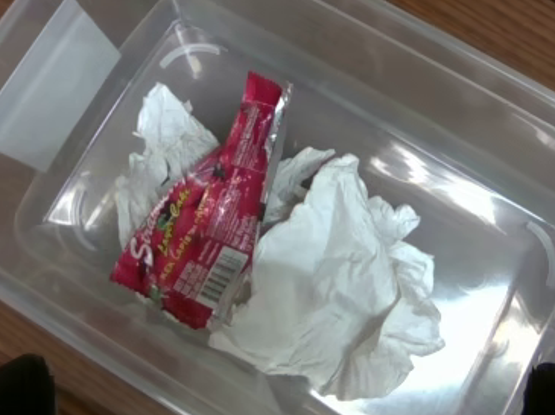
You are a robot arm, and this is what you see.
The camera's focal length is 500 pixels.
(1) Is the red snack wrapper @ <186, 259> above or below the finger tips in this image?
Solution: above
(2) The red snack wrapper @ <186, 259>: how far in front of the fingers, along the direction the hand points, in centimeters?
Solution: 15 cm
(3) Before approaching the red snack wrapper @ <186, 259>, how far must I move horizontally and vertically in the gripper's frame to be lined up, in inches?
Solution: 2 in to the left, 3 in down
